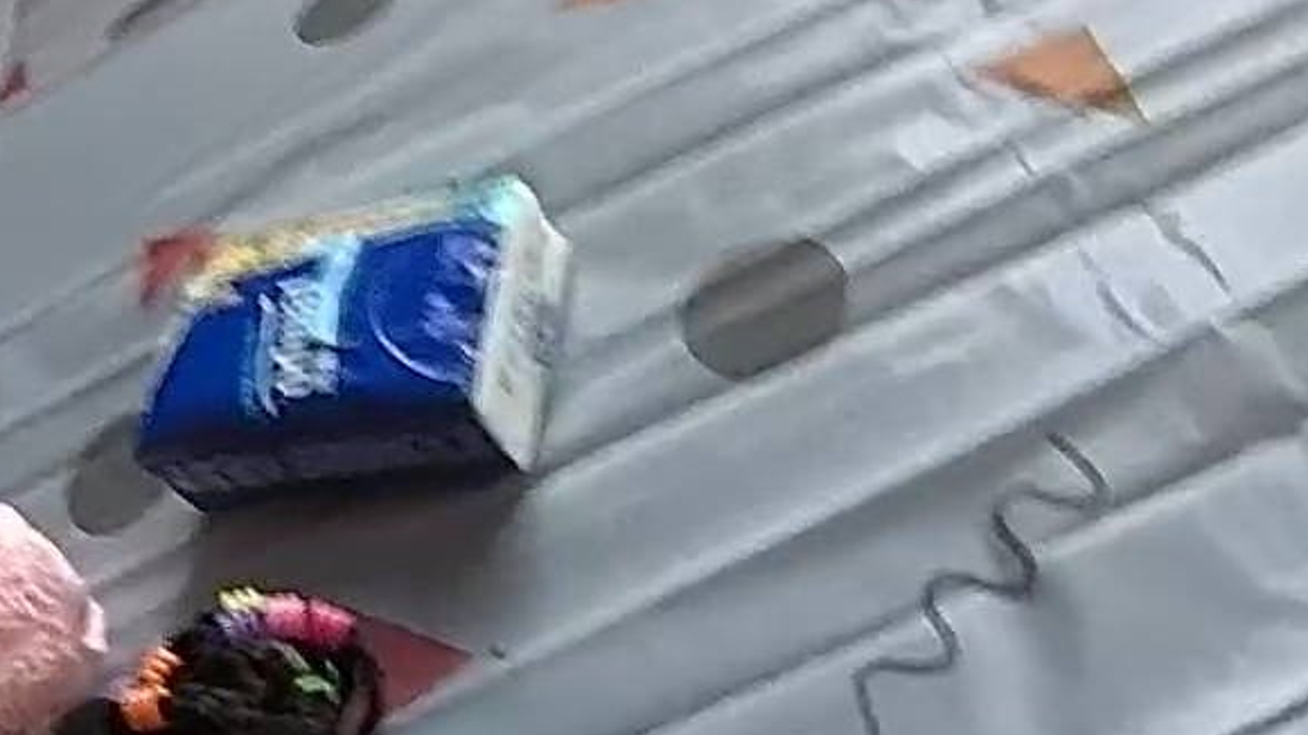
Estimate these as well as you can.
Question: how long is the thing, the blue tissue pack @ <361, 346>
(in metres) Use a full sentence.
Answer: Tip to tip, the blue tissue pack @ <361, 346> measures about 0.076 m.

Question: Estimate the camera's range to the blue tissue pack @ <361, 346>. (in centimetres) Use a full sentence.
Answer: Relative to the camera, the blue tissue pack @ <361, 346> sits at a depth of 24.0 cm.

